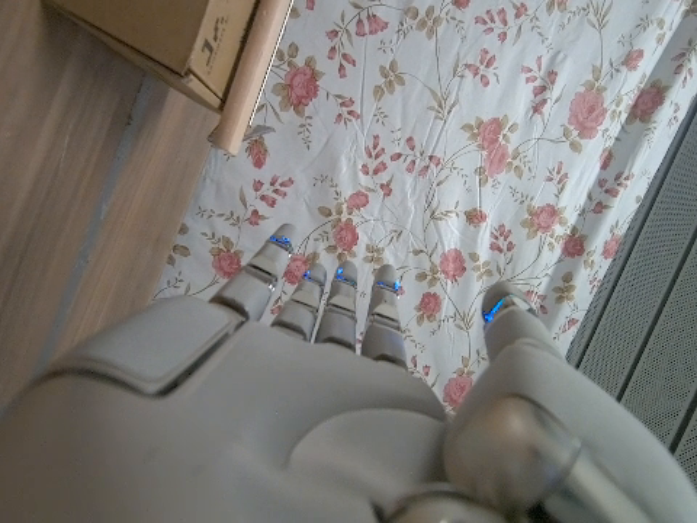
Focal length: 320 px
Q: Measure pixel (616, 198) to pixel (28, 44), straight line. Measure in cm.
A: approximately 90.5 cm
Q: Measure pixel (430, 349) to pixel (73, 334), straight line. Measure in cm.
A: approximately 59.3 cm
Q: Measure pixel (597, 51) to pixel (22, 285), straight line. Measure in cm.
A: approximately 90.8 cm
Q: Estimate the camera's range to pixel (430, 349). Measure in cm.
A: approximately 69.2 cm
